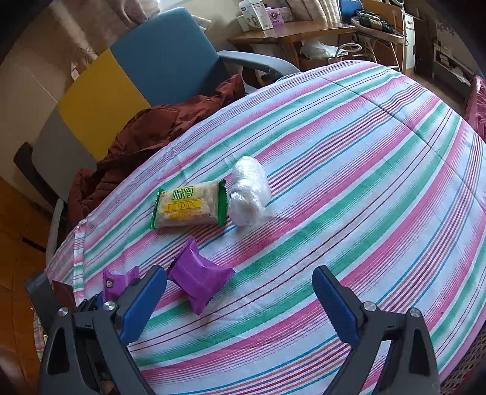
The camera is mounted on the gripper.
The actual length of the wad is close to 7.3 centimeters.
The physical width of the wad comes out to 4.1 centimeters.
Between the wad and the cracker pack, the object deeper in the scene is the cracker pack.
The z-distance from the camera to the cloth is 17.4 centimeters.
